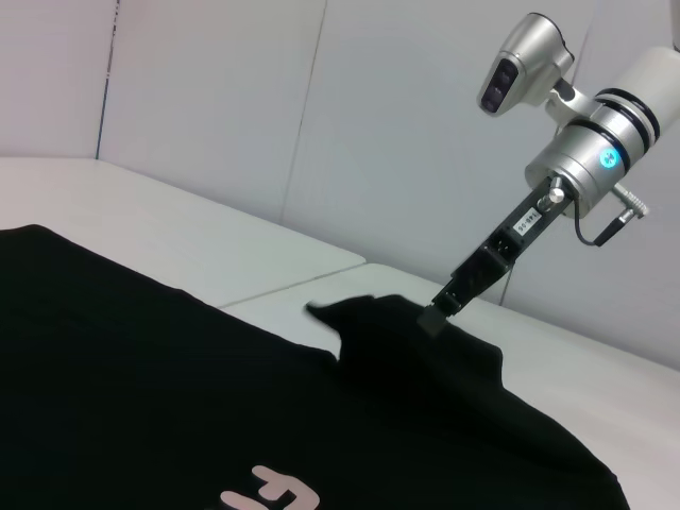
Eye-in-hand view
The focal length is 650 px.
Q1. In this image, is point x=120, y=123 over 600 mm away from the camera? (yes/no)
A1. yes

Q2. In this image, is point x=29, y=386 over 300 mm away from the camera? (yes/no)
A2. yes

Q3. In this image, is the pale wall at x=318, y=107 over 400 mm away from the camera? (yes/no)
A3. yes

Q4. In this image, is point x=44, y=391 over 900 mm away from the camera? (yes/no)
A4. no

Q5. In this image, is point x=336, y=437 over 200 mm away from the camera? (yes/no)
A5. yes

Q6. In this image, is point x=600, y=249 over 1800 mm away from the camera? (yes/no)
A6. no

